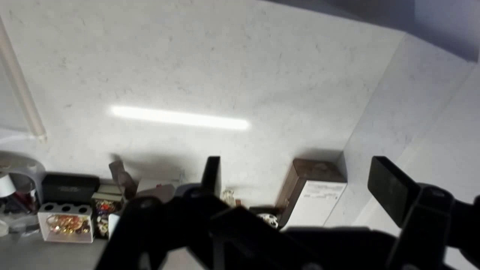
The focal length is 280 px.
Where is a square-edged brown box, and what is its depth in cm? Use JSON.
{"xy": [315, 183], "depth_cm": 67.0}
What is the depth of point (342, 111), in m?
0.644
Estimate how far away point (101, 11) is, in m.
0.454
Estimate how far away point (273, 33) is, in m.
0.516
